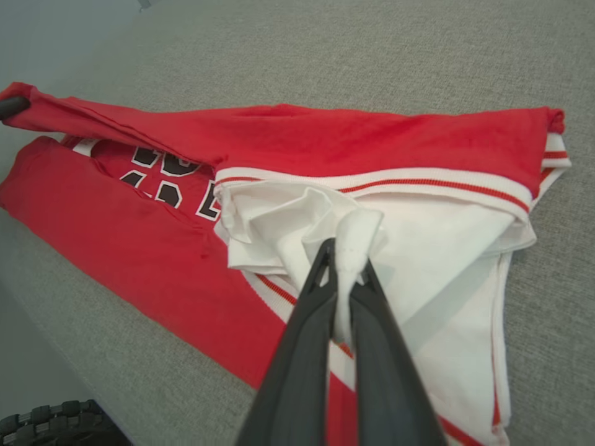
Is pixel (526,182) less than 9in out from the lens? yes
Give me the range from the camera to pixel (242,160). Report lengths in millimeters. 185mm
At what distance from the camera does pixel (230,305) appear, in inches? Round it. 7in
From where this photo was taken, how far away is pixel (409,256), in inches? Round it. 5in
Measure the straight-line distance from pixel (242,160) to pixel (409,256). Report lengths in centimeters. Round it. 11cm
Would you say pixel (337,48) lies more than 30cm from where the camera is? no
